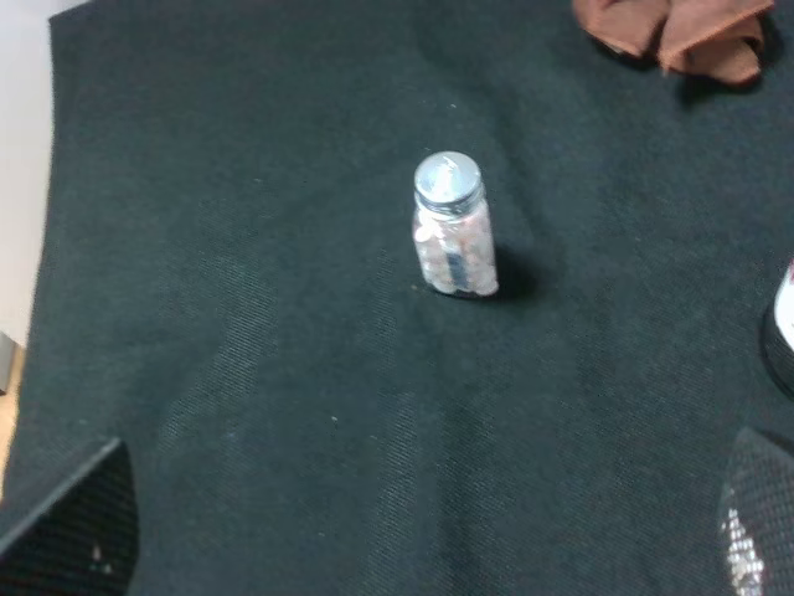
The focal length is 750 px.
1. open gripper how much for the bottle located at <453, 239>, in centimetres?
4.0
